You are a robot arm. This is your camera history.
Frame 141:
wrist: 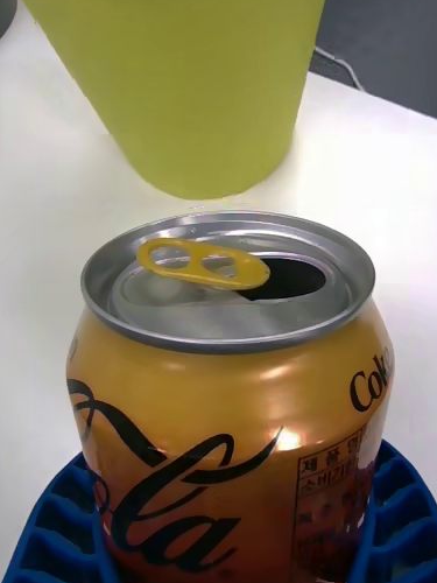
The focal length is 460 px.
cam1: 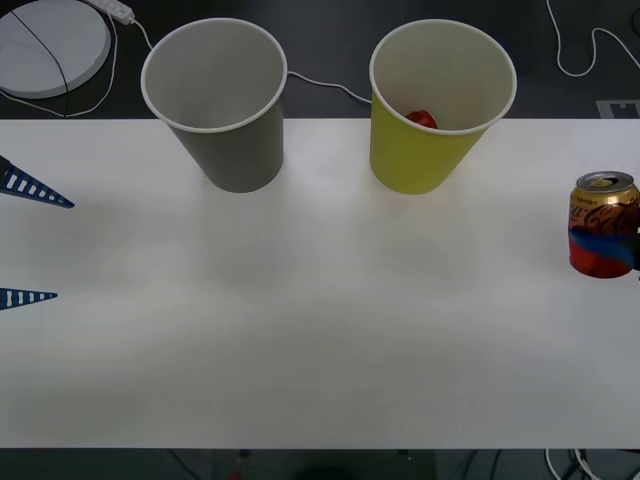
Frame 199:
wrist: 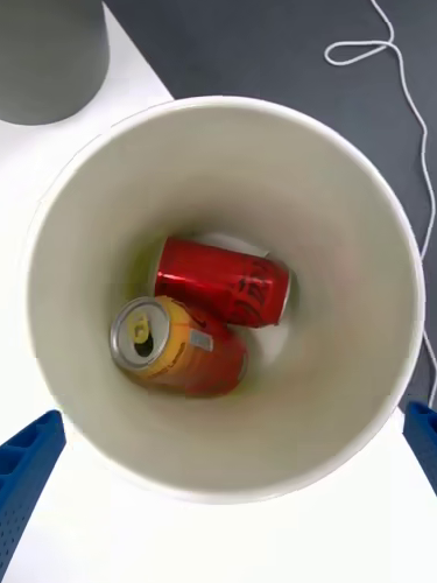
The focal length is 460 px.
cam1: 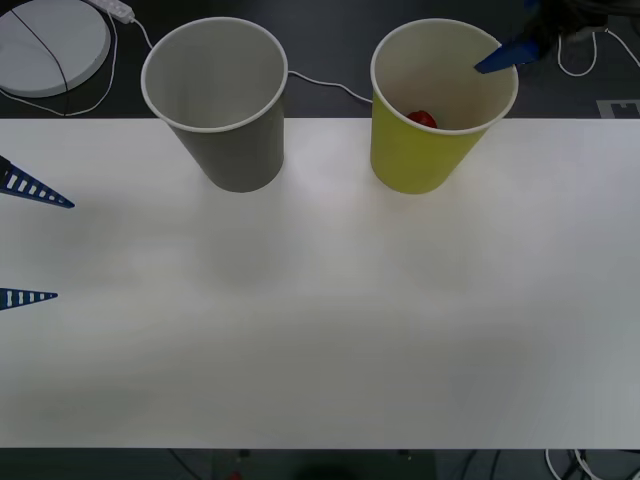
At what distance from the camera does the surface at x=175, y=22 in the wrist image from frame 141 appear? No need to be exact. The estimated depth of the surface at x=175, y=22 in the wrist image from frame 141 from the camera is 21 centimetres.
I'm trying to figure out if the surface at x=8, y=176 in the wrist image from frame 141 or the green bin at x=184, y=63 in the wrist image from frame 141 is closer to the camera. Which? Between the surface at x=8, y=176 in the wrist image from frame 141 and the green bin at x=184, y=63 in the wrist image from frame 141, the one closer to the camera is the green bin at x=184, y=63 in the wrist image from frame 141.
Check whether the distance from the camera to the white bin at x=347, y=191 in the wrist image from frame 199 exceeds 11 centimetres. Yes
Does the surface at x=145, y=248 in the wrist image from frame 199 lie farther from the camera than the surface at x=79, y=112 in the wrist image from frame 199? No
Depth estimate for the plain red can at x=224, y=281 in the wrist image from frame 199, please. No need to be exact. The camera sees the plain red can at x=224, y=281 in the wrist image from frame 199 at a depth of 38 centimetres.
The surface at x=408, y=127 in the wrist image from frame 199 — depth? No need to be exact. Relative to the camera, the surface at x=408, y=127 in the wrist image from frame 199 sits at a depth of 77 centimetres.
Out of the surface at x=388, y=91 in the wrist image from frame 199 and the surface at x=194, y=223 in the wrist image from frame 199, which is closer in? Looking at the surface at x=388, y=91 in the wrist image from frame 199 and the surface at x=194, y=223 in the wrist image from frame 199, what sits nearer the lens is the surface at x=194, y=223 in the wrist image from frame 199.
